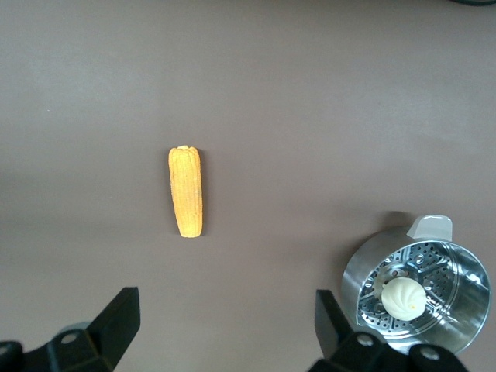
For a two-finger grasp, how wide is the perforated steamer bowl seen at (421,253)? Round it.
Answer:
24 centimetres
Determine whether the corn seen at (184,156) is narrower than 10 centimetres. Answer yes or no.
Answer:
Yes
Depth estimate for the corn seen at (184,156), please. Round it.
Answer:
48 centimetres
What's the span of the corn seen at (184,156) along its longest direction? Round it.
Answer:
16 centimetres
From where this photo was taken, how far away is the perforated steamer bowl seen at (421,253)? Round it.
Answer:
57 centimetres
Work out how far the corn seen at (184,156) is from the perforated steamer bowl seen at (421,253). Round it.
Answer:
47 centimetres
